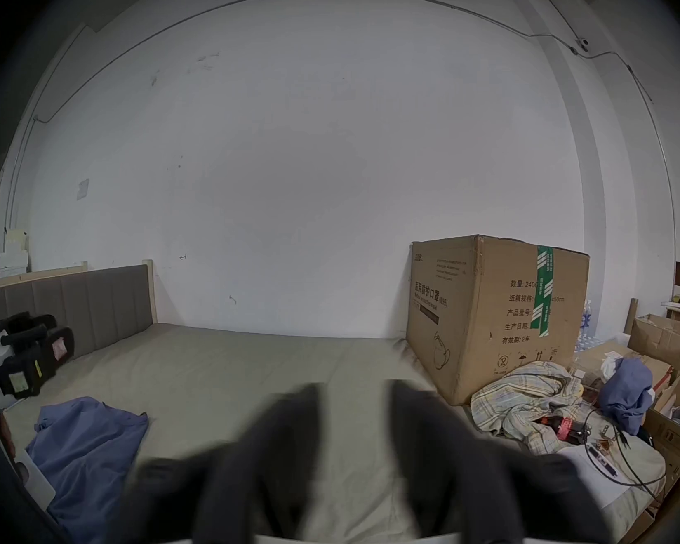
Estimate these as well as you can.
How far apart, point to point, are the point at column 385, row 282 and the point at column 439, row 166?
A. 0.684 meters
B. 0.347 meters
-> A.
Give the depth of the point at column 150, row 293 relative to the camera.
A. 1.132 meters
B. 0.632 meters
-> A.
Compute the depth of the point at column 385, row 282 in camera coordinates.
A. 1.156 meters
B. 1.863 meters
-> A.
Looking at this photo, what's the depth of the point at column 301, row 336?
A. 1.980 meters
B. 5.434 meters
C. 3.280 meters
D. 1.195 meters
-> D.
Is it more than 2.4 meters from the camera to the point at column 439, row 166?
A. No
B. Yes
-> A.
Find the distance between the point at column 369, row 100 and the camera.
A. 1.068 meters
B. 2.324 meters
C. 0.490 meters
D. 5.061 meters
-> A.
Give me the range from the camera to the point at column 519, row 138.
A. 1.038 meters
B. 0.243 meters
C. 0.502 meters
-> A.
